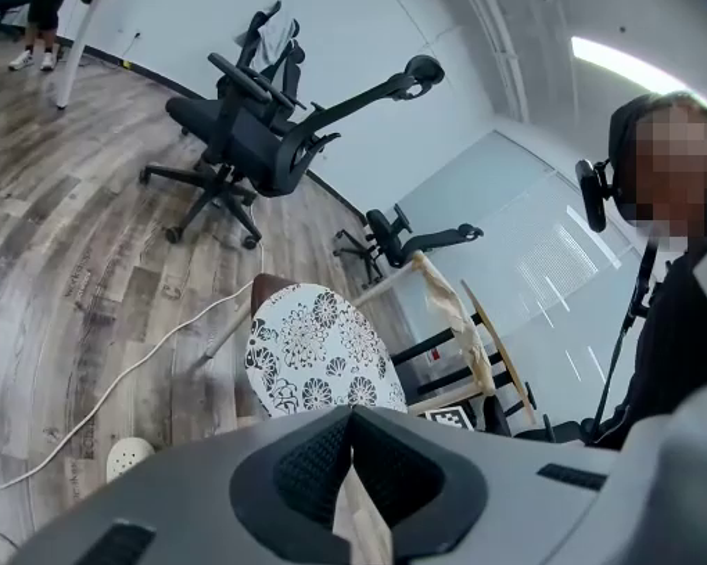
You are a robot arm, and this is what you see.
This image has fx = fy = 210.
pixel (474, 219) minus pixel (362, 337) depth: 165 cm
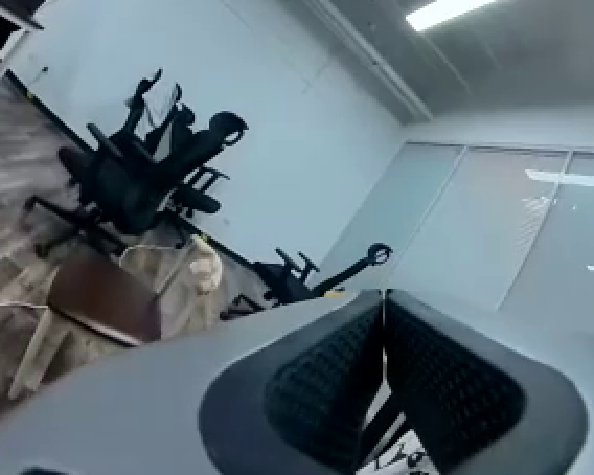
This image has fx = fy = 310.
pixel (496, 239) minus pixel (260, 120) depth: -144 cm
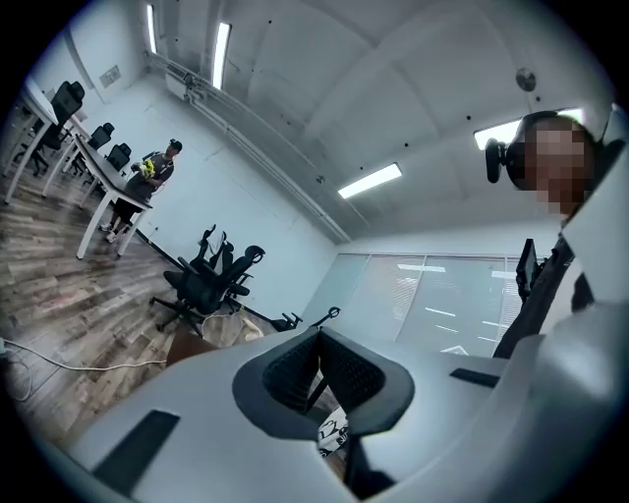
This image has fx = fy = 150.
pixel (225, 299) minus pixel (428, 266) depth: 65 cm
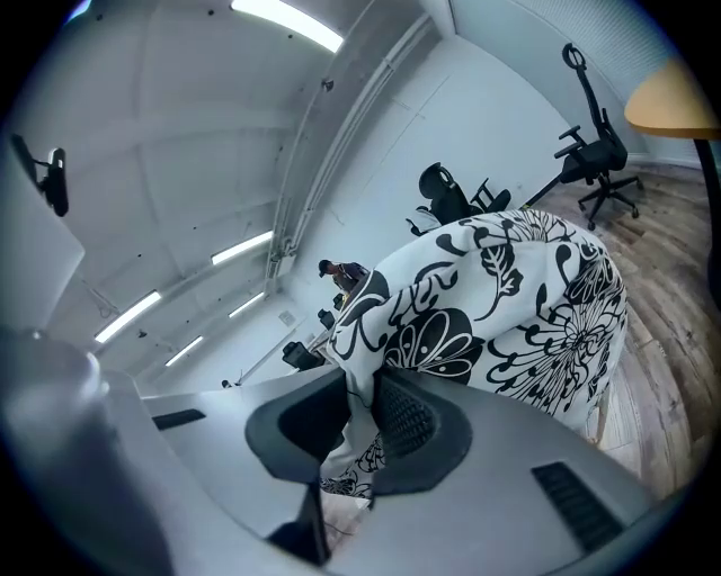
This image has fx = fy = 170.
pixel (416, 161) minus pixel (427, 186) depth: 142 cm
